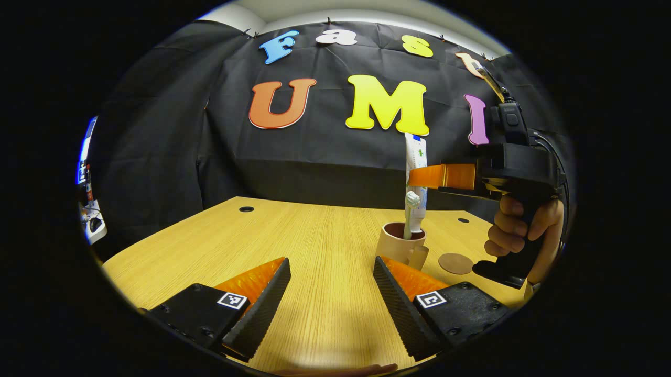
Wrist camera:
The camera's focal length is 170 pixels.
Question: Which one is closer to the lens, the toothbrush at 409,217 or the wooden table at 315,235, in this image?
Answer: toothbrush

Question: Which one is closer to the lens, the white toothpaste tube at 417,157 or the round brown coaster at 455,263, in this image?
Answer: white toothpaste tube

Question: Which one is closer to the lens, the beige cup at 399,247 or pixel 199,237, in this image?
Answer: beige cup at 399,247

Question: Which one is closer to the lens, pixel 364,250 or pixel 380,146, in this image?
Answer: pixel 364,250

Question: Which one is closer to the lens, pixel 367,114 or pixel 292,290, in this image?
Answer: pixel 292,290

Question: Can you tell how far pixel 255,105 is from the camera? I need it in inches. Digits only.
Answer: 23.0

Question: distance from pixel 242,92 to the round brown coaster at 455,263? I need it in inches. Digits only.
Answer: 40.7

